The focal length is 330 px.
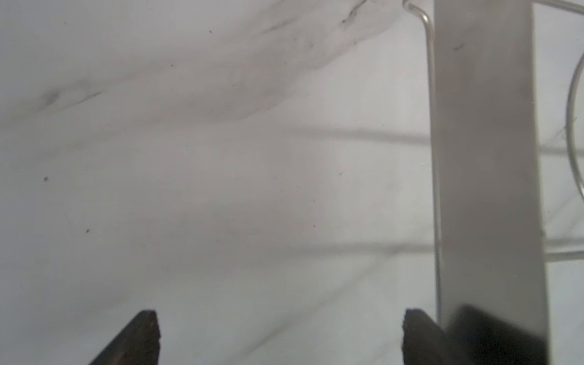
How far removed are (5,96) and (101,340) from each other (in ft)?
0.252

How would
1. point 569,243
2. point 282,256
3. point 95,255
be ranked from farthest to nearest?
point 569,243, point 282,256, point 95,255

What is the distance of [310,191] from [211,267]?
0.044 metres

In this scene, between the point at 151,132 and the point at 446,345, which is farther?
the point at 151,132

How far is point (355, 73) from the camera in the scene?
13.4 centimetres

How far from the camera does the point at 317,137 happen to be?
129mm

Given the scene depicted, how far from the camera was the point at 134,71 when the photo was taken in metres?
0.107

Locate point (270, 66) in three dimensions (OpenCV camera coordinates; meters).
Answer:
(-0.008, -0.041, 0.122)

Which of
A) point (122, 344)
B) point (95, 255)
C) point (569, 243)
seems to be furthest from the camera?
point (569, 243)

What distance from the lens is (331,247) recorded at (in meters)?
0.133

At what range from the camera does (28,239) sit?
0.101 meters

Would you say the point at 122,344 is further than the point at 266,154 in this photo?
No

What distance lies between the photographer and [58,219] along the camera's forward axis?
103 millimetres

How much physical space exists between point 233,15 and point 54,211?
8.5 centimetres

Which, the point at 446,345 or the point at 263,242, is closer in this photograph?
the point at 446,345

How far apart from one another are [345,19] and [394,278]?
4.02 inches

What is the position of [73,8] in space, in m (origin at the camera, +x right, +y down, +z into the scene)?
(-0.072, -0.053, 0.101)

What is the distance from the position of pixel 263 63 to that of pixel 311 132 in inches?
1.21

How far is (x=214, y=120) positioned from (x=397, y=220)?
8.4 centimetres

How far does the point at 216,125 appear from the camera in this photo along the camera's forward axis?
0.117m

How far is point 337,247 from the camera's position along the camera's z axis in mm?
134

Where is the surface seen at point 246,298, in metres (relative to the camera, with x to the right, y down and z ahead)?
(-0.016, 0.038, 0.124)

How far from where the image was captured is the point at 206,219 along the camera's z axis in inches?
4.63
